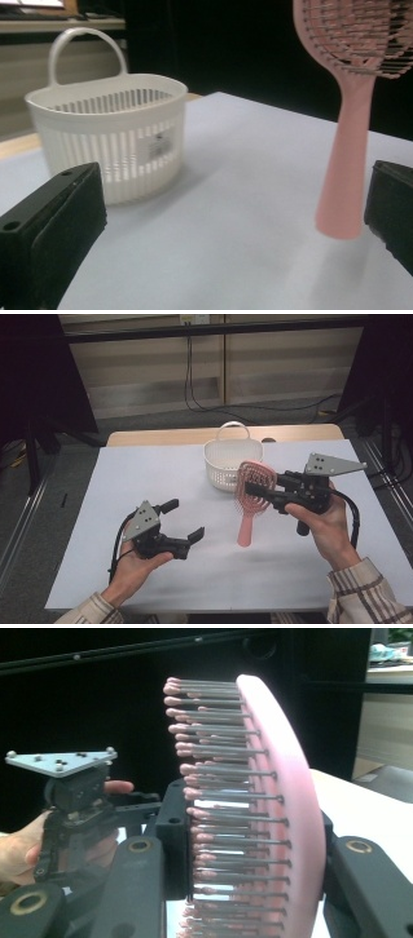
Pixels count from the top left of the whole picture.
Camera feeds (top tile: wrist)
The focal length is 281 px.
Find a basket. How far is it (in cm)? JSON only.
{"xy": [110, 132], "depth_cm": 23.8}
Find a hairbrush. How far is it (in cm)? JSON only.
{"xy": [346, 160], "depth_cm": 17.4}
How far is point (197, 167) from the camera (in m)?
0.357
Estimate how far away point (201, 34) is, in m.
1.274
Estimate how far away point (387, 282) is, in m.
0.222
